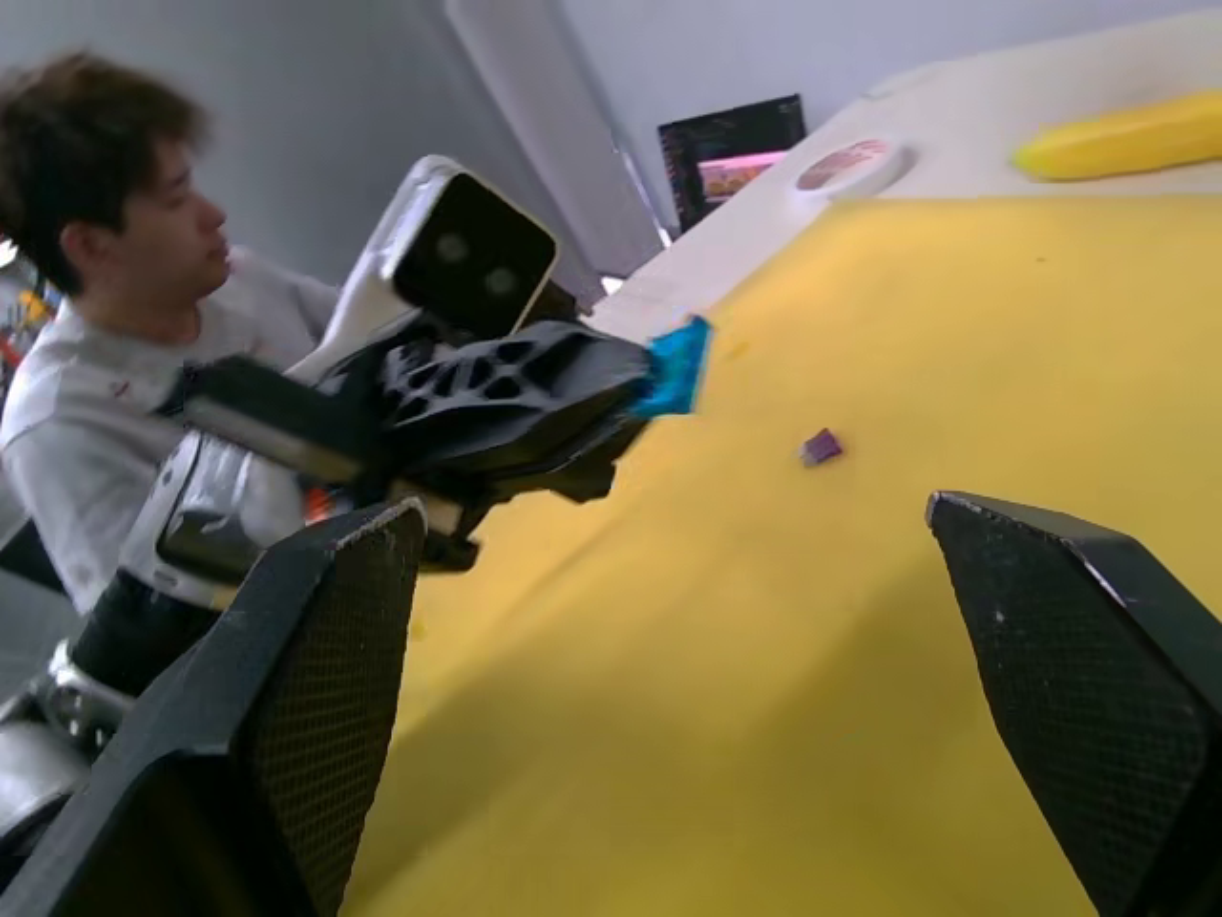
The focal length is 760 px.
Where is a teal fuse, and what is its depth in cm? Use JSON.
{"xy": [678, 369], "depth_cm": 12.3}
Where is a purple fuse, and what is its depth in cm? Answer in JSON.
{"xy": [820, 449], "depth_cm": 35.6}
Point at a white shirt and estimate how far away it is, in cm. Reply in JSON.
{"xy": [86, 444], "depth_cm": 74.4}
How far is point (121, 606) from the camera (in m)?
0.268
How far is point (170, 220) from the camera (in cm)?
80.6
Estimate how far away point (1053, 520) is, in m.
0.082
